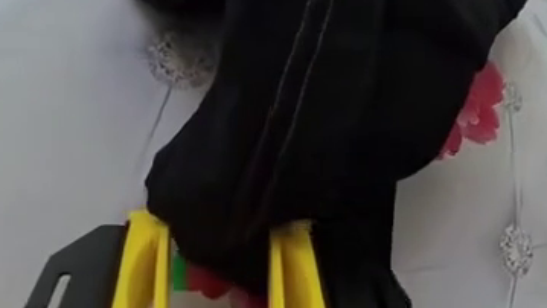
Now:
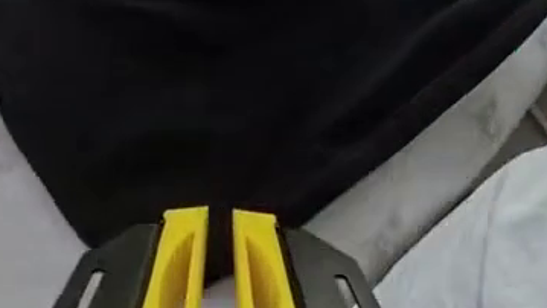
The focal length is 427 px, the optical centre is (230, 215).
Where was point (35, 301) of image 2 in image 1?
out of view
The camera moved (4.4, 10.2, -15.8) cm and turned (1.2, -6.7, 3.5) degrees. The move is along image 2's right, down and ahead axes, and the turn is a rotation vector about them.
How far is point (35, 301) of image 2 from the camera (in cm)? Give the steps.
In image 1: out of view, so can't triangulate
Estimated depth ≈ 30.0 cm
